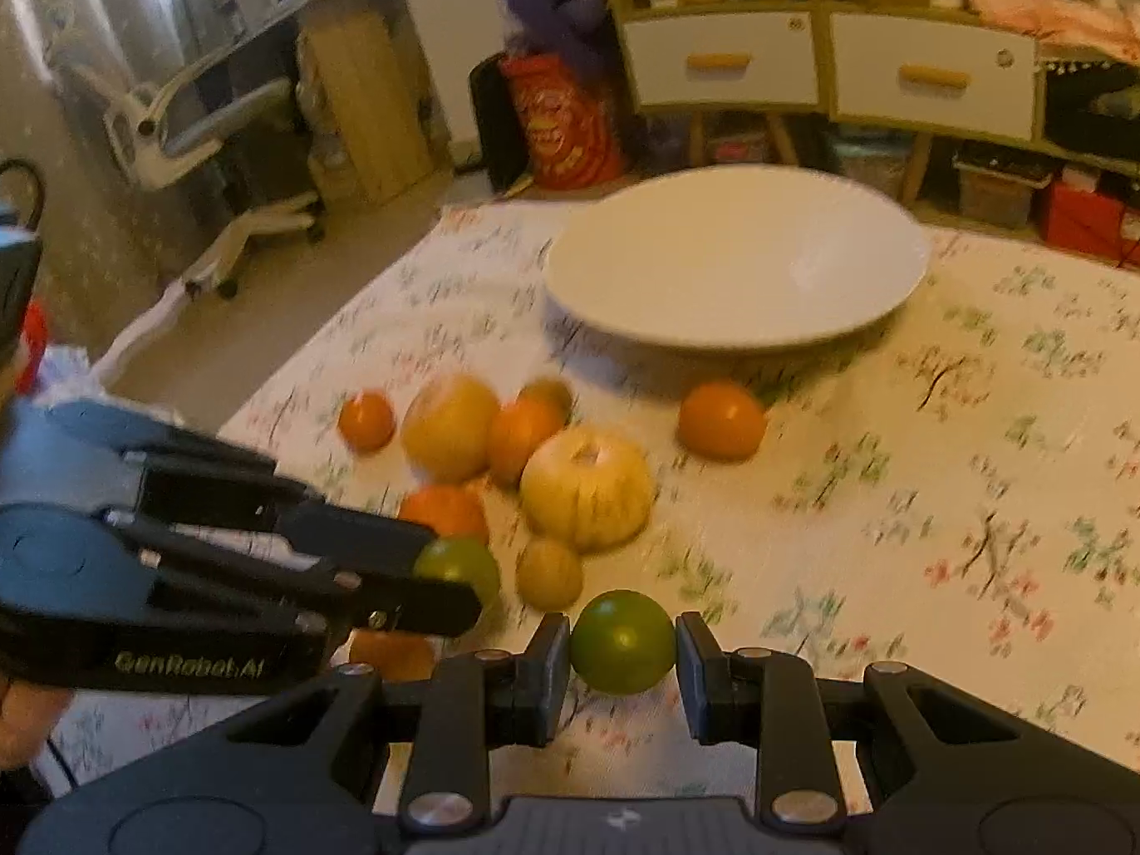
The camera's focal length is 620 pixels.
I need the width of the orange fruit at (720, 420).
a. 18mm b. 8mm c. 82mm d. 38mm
d. 38mm
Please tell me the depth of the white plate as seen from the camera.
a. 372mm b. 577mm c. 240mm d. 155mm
a. 372mm
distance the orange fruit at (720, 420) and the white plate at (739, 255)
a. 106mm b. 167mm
b. 167mm
